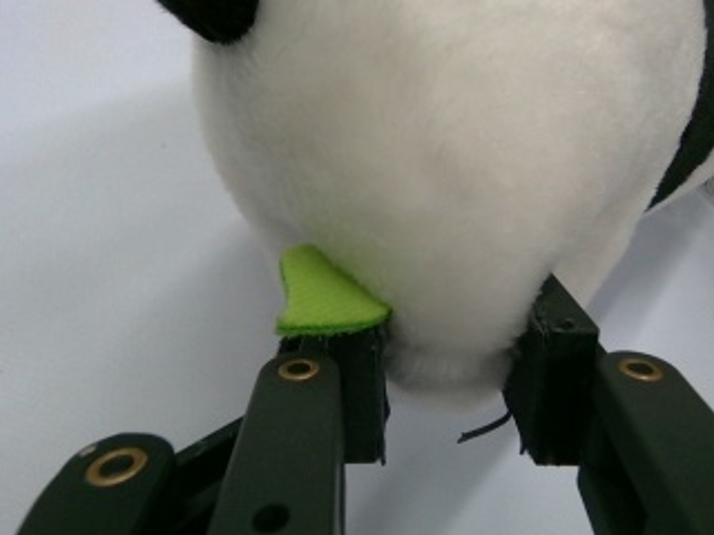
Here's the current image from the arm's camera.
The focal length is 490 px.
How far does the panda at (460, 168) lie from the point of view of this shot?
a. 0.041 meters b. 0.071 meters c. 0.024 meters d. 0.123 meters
b. 0.071 meters
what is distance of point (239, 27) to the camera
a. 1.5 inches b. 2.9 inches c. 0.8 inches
b. 2.9 inches
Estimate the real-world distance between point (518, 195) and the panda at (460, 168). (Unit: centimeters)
1.0 centimeters
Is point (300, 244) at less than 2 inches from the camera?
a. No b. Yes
a. No
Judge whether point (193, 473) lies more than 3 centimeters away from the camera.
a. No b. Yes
b. Yes
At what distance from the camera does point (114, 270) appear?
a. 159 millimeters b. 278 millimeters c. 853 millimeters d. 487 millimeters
a. 159 millimeters
